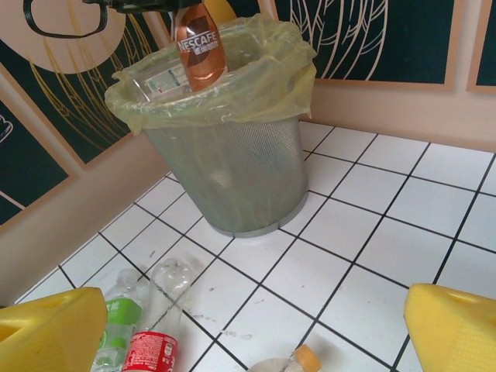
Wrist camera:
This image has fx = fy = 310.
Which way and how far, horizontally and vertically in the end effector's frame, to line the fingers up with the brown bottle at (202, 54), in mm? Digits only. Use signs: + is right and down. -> (-55, -55)
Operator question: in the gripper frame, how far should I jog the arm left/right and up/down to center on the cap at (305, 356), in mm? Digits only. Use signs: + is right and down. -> (60, 238)
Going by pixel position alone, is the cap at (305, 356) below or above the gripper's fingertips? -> Below.
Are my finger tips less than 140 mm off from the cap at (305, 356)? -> No.
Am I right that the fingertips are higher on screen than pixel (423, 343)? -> Yes.
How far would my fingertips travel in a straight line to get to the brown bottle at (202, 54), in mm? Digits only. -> 320
